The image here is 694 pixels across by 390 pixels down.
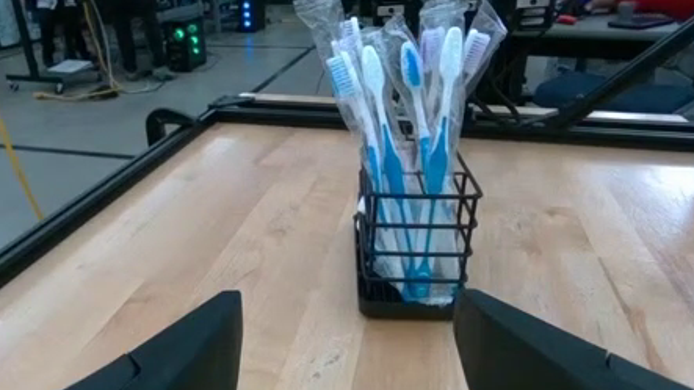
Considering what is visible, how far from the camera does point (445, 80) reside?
0.340 meters

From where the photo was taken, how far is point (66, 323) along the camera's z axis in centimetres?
35.5

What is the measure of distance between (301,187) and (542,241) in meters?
0.257

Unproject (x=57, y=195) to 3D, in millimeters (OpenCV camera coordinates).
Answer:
(-1447, -1, 2391)

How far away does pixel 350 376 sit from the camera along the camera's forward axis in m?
0.323

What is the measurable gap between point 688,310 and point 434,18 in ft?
0.945

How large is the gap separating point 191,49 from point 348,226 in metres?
4.553

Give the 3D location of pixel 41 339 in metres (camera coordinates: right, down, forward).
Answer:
(-0.219, 0.103, 0.338)

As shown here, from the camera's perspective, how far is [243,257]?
1.464 ft

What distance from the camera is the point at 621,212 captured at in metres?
0.543

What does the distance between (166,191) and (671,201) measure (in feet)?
1.799

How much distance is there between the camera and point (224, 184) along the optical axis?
1.918 ft

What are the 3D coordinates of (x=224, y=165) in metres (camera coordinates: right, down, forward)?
(-0.157, -0.037, 0.634)

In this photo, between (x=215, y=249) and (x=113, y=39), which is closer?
(x=215, y=249)

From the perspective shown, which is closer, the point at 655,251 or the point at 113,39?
the point at 655,251

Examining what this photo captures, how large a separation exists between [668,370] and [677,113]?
1.898 metres

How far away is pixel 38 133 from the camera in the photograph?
10.372ft

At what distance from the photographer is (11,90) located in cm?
408.3

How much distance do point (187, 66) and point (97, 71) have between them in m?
0.789

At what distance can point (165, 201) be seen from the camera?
1.781ft

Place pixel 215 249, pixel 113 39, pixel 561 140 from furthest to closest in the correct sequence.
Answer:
1. pixel 113 39
2. pixel 561 140
3. pixel 215 249

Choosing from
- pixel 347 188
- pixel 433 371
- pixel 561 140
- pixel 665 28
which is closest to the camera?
pixel 433 371

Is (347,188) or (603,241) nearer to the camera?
(603,241)
